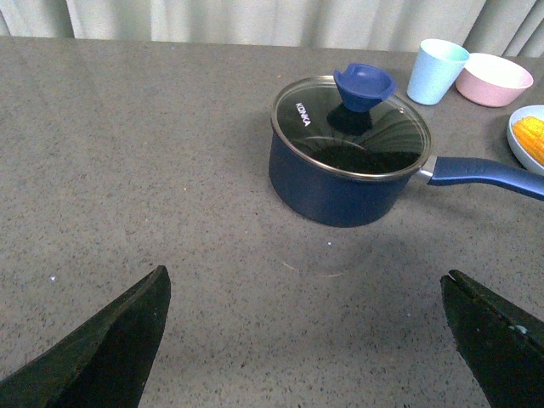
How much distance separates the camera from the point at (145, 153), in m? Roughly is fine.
That's 0.42 m.
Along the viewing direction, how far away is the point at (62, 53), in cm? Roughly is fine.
56 cm or so.
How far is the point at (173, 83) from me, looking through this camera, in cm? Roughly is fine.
53 cm from the camera.
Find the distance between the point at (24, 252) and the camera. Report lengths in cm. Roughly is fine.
The camera is 31 cm from the point at (24, 252).
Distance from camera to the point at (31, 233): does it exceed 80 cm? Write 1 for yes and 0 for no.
0
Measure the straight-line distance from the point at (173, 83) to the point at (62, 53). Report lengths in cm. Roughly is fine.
approx 21 cm
